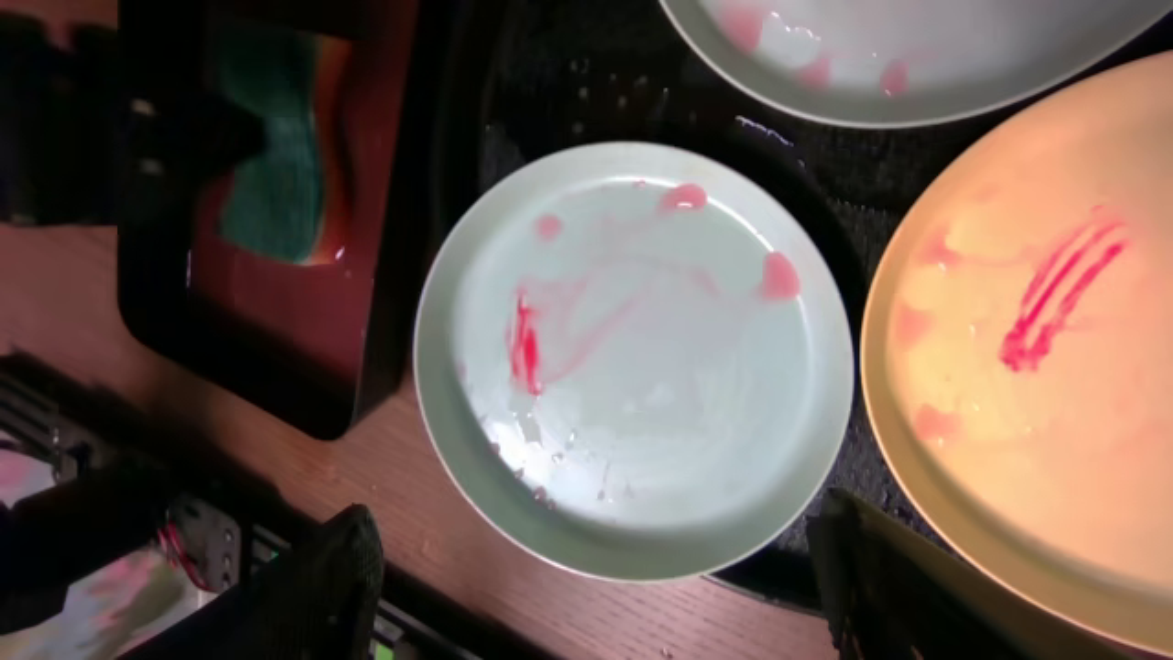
Would nudging the camera rightward bring the yellow plate at pixel (1023, 422) closer to the middle of the view? Answer: yes
If this photo were flipped horizontally, which side would the yellow plate at pixel (1023, 422) be on, right or left? Answer: left
